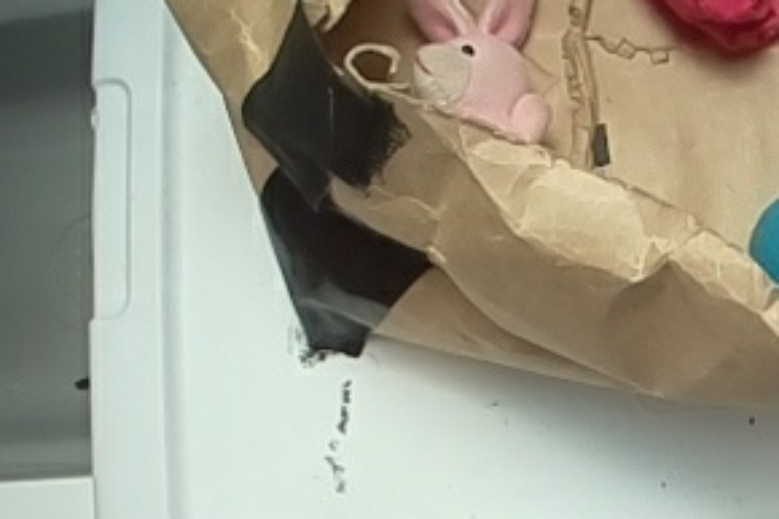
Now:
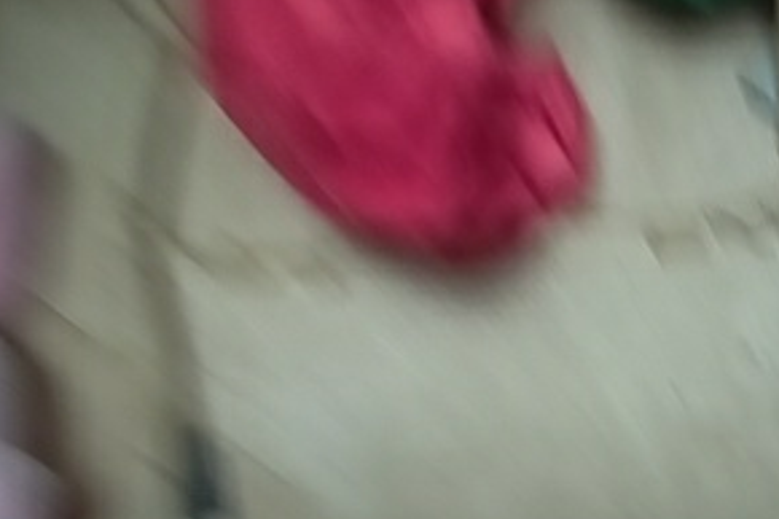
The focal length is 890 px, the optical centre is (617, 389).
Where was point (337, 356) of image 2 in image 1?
[668, 96]
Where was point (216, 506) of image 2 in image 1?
[605, 159]
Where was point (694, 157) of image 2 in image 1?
out of view
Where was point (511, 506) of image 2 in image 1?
[746, 174]
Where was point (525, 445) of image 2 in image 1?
[755, 145]
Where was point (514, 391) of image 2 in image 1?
[752, 120]
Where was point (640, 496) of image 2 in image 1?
out of view
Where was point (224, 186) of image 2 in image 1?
[621, 14]
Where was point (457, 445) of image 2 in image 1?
[723, 142]
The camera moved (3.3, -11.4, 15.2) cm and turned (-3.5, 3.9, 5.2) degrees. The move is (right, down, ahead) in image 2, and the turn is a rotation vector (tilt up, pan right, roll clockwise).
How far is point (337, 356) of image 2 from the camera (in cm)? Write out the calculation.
Match in image 1: (668, 96)
Lens distortion: small
With the camera's turn undone = (668, 96) rotated by (3.5, -3.9, -5.2) degrees = (578, 34)
Parallax in y = 34 - 356 = -322 px
Pixels from centre = 34 - 389 = -355 px
Depth = (focal length * move down - pixels from centre * move ahead) / parallax = (890 * (-11.4) - (-355) * 15.2) / (-322) = (-10146 - (-5396)) / (-322) = -4750 / (-322) = 14.8 cm
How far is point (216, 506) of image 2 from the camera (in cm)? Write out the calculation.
Match in image 1: (605, 159)
Lens distortion: small
With the camera's turn undone = (605, 159) rotated by (3.5, -3.9, -5.2) degrees = (520, 104)
Parallax in y = 104 - 506 = -402 px
Pixels from centre = 104 - 389 = -285 px
Depth = (focal length * move down - pixels from centre * move ahead) / parallax = (890 * (-11.4) - (-285) * 15.2) / (-402) = (-10146 - (-4332)) / (-402) = -5814 / (-402) = 14.5 cm
